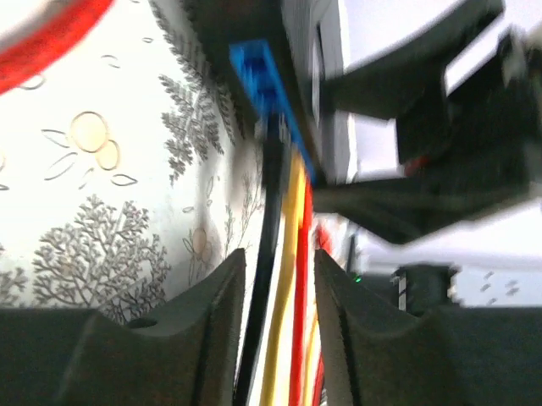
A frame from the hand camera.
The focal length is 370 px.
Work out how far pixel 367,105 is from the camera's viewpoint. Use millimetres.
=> 241mm
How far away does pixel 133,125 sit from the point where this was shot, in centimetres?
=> 10.2cm
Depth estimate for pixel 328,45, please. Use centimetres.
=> 24.9cm
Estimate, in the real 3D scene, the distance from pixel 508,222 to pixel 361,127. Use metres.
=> 0.378m
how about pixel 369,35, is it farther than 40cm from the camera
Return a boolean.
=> True
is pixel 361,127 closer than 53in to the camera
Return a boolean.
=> True
